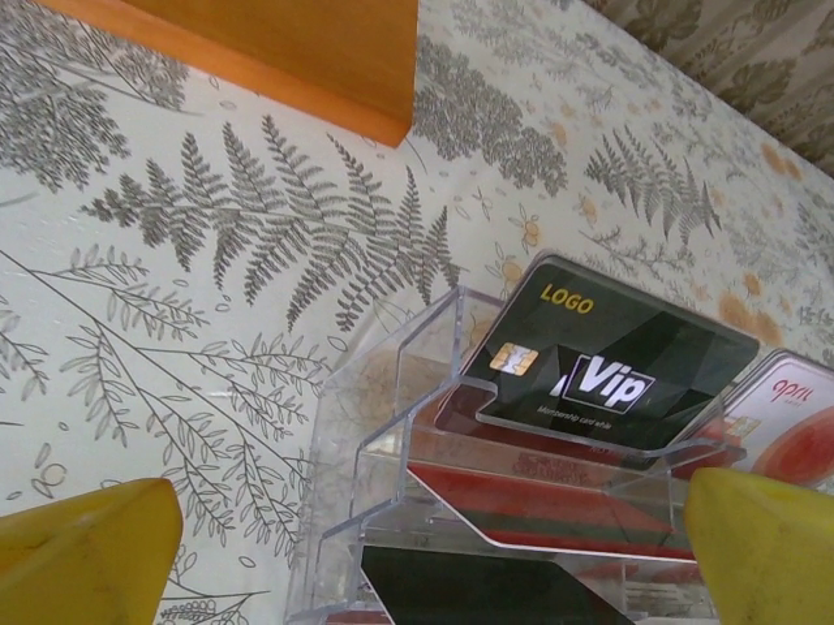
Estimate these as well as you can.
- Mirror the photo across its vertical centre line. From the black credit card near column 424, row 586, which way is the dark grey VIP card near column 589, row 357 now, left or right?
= left
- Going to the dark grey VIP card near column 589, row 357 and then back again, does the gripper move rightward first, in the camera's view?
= yes
